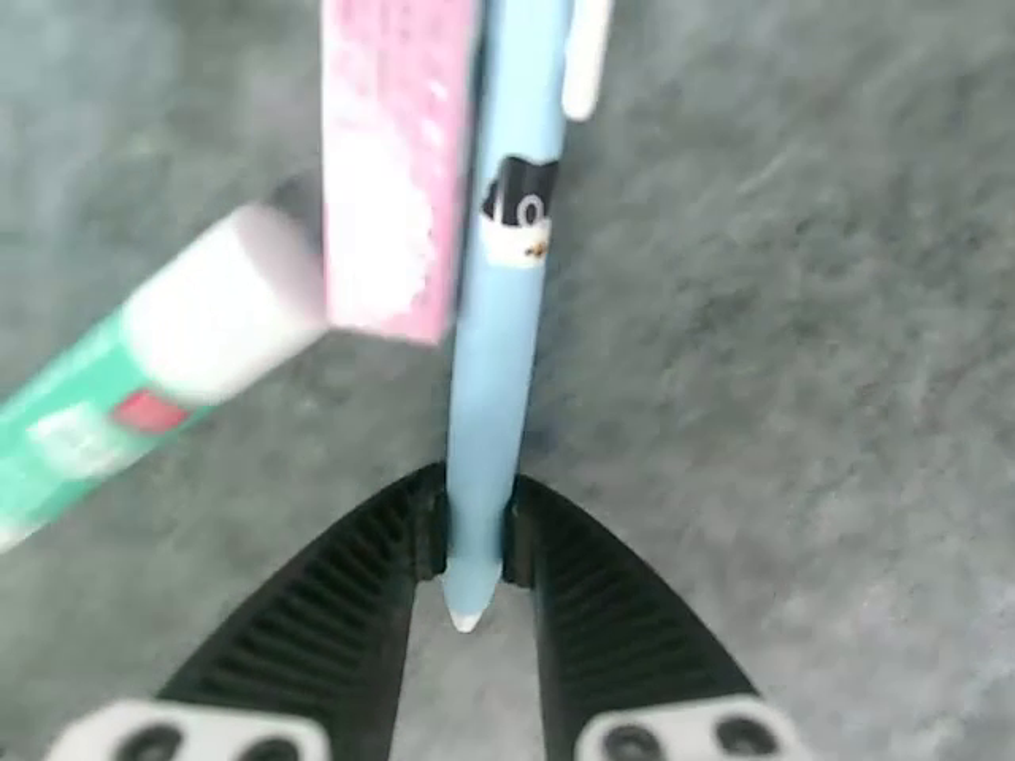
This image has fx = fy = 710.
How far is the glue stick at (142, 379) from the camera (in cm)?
9.8
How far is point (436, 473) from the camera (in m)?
0.119
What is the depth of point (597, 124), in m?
0.096
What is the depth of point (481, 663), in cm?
14.7
